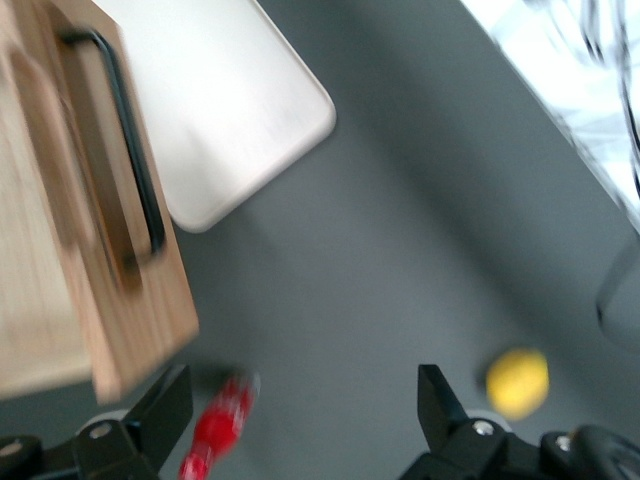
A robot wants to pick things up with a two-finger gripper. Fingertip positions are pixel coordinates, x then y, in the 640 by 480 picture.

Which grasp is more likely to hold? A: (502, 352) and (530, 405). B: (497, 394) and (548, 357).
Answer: A

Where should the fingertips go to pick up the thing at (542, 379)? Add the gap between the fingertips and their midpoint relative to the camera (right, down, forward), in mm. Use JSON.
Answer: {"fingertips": [[498, 355], [534, 405]], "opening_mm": 87, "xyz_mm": [259, 189, 516]}

